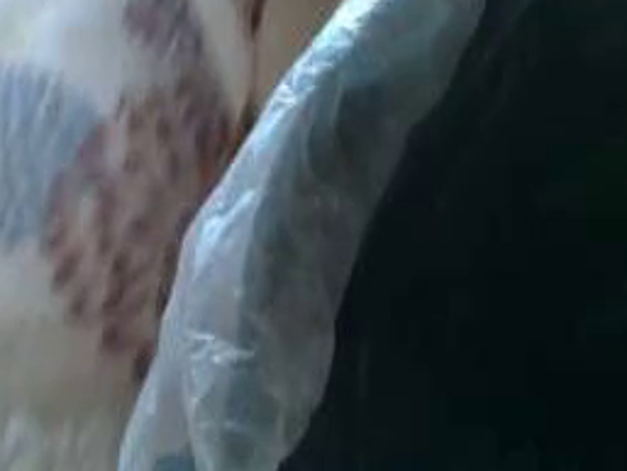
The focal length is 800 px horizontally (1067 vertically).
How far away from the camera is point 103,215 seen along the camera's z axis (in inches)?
41.20

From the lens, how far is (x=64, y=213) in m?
1.035

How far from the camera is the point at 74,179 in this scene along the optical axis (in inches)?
42.26

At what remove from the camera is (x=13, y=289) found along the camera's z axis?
3.102 ft

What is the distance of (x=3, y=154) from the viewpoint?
1.071m

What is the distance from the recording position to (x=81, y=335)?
0.931 m
